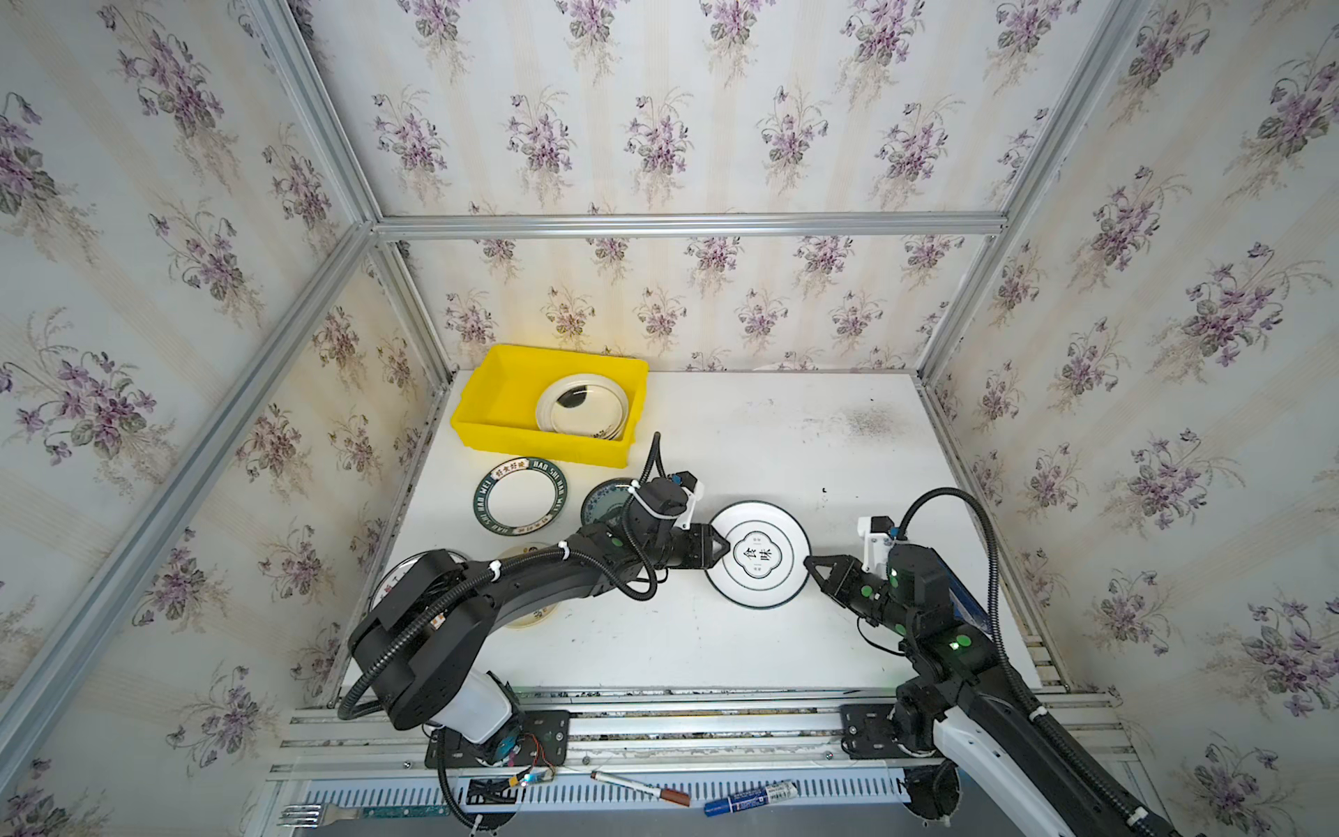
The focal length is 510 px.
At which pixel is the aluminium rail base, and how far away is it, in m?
(694, 745), 0.741 m
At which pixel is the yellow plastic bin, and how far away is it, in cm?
(566, 406), 111.4 cm
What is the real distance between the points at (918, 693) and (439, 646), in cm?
59.4
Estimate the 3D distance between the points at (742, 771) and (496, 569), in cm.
50.8
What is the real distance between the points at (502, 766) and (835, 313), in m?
1.073
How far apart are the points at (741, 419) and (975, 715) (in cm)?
69.8
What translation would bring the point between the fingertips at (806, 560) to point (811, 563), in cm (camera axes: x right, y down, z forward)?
0.4, 0.2, -1.3
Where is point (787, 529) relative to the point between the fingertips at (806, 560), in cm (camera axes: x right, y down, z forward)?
-2.4, -4.3, 3.5
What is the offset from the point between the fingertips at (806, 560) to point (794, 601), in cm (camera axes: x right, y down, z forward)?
-2.8, 5.3, -3.8
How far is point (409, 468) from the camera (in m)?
1.104
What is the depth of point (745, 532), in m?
0.858
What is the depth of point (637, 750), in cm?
73.5
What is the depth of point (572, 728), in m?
0.757
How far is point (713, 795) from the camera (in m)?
0.703
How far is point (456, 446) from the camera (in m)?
1.071
